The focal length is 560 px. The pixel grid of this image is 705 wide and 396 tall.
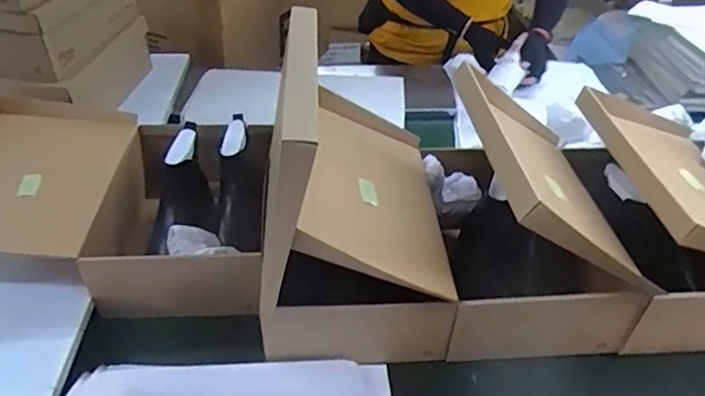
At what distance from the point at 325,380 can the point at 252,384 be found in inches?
3.63

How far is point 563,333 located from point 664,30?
0.97 metres

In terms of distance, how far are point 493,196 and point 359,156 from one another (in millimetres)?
213

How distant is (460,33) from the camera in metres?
1.40

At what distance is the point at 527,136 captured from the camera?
85.6 cm

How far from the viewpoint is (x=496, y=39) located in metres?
1.53

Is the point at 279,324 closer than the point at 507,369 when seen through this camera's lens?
Yes

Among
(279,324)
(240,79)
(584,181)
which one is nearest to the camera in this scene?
(279,324)

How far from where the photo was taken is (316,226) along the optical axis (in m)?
0.62

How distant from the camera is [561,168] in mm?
899

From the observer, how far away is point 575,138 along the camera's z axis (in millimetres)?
1141

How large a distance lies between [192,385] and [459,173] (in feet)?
1.77

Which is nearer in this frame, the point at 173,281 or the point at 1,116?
the point at 173,281

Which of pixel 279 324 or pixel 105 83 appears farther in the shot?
pixel 105 83

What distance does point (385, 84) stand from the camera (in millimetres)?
1327

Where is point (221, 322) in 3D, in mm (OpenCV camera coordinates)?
(-196, 187, 837)

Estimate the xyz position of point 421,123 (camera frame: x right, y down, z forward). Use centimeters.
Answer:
(15.6, -17.0, 126.3)

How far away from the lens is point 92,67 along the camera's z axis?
106.2 cm

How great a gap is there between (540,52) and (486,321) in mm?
849

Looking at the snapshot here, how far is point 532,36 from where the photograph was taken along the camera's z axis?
138.1 cm

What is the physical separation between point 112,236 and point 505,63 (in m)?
0.92

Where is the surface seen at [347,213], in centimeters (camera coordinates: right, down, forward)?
(-0.7, 1.9, 70.0)

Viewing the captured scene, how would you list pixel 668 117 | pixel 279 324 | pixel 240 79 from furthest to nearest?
pixel 240 79 > pixel 668 117 > pixel 279 324
